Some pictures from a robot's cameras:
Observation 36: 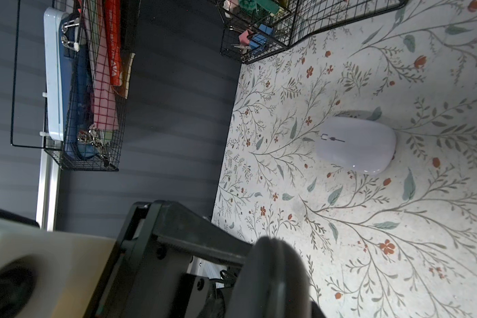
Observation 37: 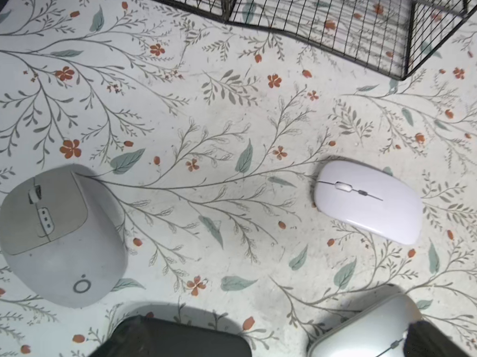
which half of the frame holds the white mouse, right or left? Left.
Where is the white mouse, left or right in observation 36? Right.
